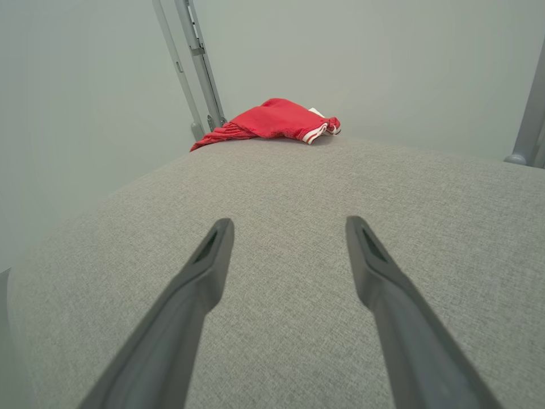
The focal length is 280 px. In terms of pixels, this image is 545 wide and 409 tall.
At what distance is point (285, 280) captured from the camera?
0.23 meters

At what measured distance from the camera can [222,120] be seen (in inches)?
46.10

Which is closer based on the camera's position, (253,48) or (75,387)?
(75,387)

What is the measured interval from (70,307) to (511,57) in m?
0.76

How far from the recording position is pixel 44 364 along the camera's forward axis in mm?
239

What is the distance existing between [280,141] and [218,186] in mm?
159

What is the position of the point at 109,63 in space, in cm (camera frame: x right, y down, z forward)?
(-50.3, -43.4, 85.6)

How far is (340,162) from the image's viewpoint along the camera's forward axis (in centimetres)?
37.0

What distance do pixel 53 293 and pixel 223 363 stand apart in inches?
8.93

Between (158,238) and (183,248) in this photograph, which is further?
(158,238)

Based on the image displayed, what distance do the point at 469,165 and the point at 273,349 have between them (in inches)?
11.78

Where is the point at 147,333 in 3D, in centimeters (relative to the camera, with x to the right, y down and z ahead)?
(-2.9, 3.0, 6.4)

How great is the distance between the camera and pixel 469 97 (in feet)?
1.82

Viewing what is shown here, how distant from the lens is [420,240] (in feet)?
0.75

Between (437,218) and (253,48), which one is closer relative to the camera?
(437,218)

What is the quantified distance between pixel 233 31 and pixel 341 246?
0.90 meters

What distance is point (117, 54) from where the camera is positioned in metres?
0.86

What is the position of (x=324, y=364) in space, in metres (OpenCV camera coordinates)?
(0.032, 0.098, 0.170)

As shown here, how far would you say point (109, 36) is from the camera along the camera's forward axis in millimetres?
835

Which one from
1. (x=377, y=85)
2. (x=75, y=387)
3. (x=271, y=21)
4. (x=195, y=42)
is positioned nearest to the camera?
(x=75, y=387)

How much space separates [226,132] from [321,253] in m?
0.37

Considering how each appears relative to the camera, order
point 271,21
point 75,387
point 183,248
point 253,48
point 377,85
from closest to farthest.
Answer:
point 75,387 < point 183,248 < point 377,85 < point 271,21 < point 253,48

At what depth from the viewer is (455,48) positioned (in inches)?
20.83
